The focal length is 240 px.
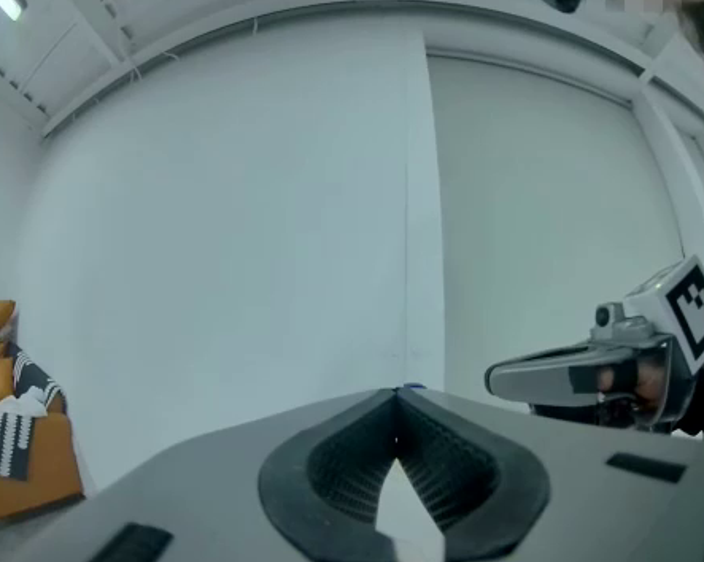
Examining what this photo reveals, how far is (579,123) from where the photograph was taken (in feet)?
2.62

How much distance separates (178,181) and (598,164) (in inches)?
74.62

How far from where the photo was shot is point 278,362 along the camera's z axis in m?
0.60

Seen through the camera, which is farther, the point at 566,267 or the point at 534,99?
the point at 534,99

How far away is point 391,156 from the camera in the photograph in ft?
2.20

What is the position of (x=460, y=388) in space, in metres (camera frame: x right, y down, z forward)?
(0.317, 0.329, 0.637)

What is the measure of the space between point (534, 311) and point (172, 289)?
1.20 m

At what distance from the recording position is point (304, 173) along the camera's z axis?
0.71 m

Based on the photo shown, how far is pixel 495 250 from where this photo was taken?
721 millimetres

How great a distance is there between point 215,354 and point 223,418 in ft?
0.59

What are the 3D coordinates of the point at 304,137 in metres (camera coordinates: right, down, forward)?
(-0.175, -0.486, 0.750)

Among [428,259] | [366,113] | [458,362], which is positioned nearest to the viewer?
[428,259]

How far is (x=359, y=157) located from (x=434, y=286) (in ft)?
1.49

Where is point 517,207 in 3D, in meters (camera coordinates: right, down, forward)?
(0.613, -0.284, 0.743)

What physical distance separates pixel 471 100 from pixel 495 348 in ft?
3.71

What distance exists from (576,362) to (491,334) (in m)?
0.64

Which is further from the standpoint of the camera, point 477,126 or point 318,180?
point 477,126

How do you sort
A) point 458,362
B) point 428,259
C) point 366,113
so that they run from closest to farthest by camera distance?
point 428,259 → point 458,362 → point 366,113

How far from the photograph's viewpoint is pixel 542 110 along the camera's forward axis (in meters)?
0.84

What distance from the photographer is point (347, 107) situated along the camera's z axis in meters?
0.76

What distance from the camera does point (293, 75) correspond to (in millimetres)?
862

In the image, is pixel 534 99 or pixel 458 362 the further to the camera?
pixel 534 99

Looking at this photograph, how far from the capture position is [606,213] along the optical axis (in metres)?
0.68
